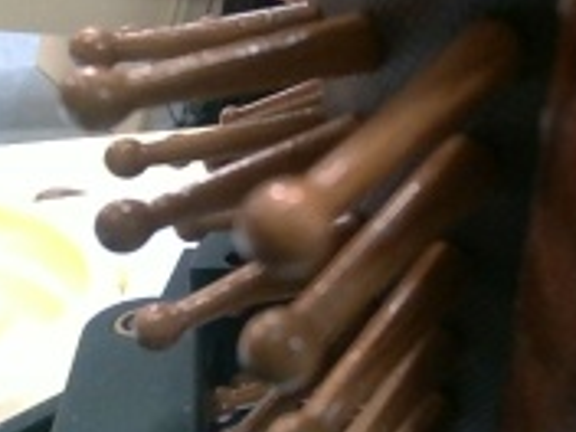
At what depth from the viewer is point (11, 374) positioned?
0.689ft

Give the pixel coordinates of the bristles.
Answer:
(312, 201)

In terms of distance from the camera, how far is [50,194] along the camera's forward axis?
18.63 inches

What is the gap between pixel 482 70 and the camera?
0.05m

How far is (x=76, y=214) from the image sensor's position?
455 mm

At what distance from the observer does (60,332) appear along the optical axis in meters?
0.22

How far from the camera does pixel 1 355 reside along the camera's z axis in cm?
20.9

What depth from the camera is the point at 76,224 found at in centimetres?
44.6
